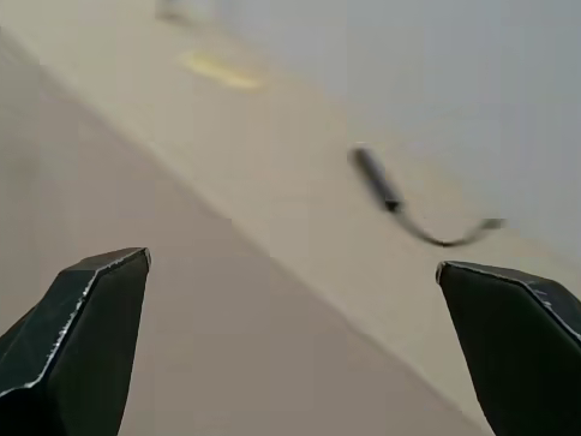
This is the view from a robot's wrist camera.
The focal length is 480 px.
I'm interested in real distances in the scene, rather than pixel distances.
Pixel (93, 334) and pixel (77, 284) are 0.9 cm apart.
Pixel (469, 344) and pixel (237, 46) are 83.4 cm apart.
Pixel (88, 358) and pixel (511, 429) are 6.7 cm apart.
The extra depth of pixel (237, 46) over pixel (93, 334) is 78.1 cm.
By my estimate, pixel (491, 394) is 8.3 cm from the camera.
